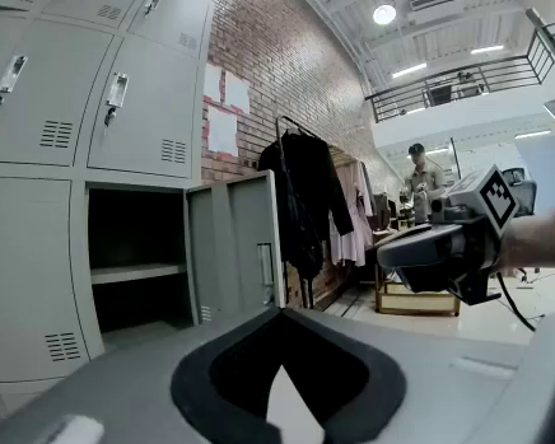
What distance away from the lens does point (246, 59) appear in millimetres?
1231

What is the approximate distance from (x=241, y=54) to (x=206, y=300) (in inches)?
66.55

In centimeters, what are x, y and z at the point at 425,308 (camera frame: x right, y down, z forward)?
(127.5, 75.7, 135.1)

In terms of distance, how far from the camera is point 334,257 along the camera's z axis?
173.9 centimetres

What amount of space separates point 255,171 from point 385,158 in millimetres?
4399

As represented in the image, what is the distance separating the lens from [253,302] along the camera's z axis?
420mm

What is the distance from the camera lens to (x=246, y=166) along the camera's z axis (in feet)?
3.865

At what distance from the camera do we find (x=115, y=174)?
35.1cm

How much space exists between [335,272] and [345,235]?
48.1cm

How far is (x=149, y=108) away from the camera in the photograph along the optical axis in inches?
16.04

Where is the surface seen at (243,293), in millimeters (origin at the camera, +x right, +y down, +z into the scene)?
(-78, 167, 432)

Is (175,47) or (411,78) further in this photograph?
(411,78)

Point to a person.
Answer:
(419, 163)

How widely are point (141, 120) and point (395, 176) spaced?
625.2 cm

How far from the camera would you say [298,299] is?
146.2cm

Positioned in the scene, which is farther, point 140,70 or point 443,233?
point 140,70

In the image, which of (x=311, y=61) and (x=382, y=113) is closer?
(x=311, y=61)

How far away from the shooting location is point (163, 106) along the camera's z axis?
0.436 metres
